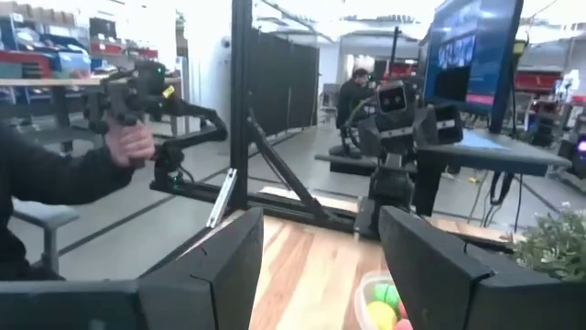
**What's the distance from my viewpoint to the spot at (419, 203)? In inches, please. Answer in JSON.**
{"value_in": 40.8}

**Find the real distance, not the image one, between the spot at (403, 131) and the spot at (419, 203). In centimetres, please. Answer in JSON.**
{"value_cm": 64.9}

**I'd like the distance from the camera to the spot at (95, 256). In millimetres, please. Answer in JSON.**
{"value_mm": 1834}

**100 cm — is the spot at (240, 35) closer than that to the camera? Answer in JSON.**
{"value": true}

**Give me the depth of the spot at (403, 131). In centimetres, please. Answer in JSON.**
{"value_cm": 47.4}

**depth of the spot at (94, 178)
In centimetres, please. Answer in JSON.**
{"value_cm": 69.5}

